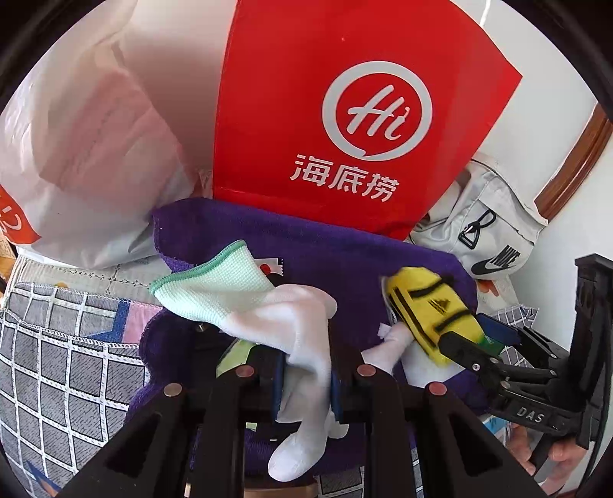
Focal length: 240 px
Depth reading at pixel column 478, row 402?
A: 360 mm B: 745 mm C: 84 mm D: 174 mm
D
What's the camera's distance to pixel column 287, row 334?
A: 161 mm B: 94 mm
B
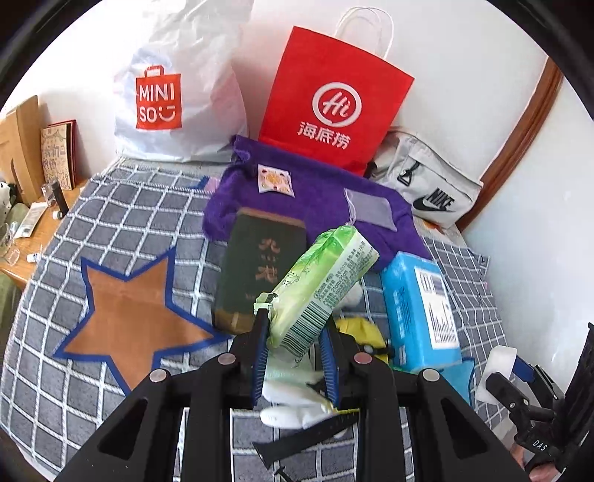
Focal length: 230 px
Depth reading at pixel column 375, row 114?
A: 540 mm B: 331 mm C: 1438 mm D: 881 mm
B
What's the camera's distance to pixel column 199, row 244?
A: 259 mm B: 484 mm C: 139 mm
A
